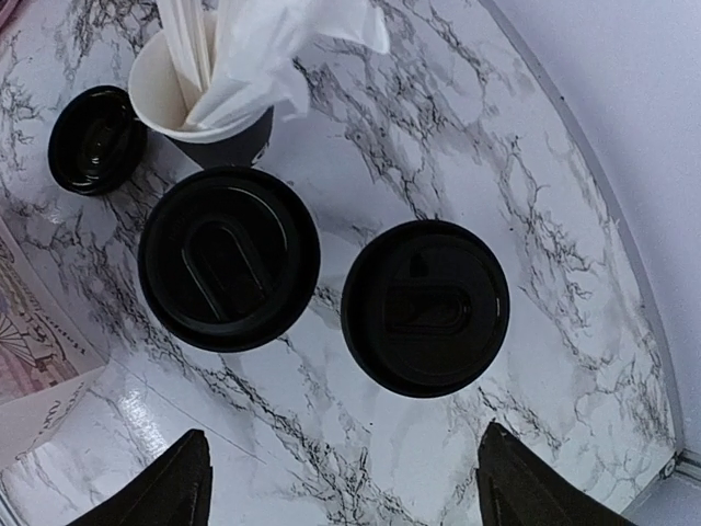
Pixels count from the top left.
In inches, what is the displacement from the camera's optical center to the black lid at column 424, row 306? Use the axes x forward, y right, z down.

6.6, 1.5, 0.8

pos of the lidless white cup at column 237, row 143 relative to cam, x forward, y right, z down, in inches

8.2, -2.4, -2.7

